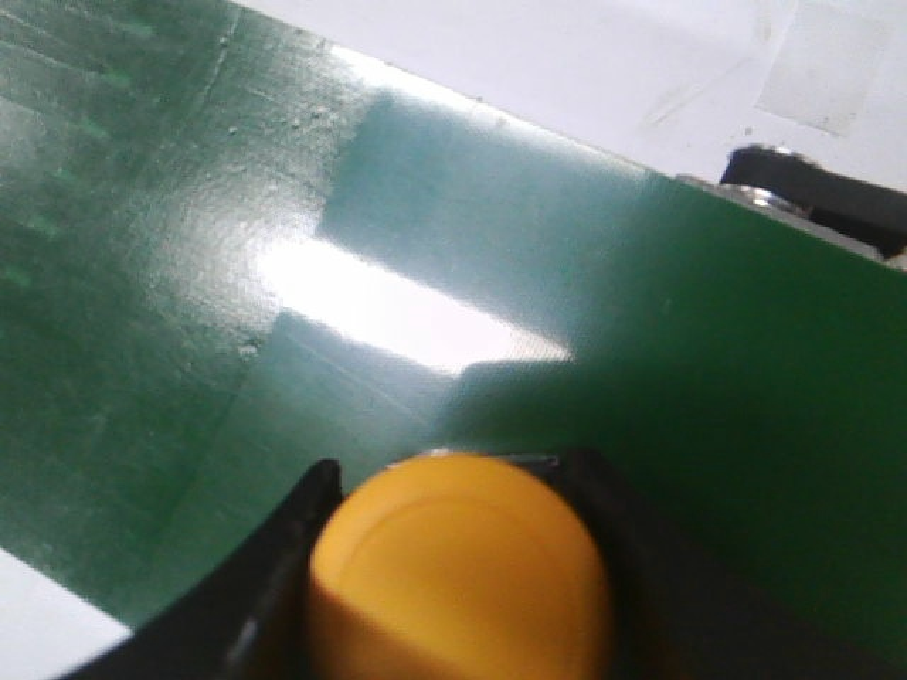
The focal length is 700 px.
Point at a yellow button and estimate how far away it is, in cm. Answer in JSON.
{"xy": [455, 570], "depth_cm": 8.2}
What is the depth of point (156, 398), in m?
0.171
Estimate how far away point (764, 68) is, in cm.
23.4
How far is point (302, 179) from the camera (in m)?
0.173
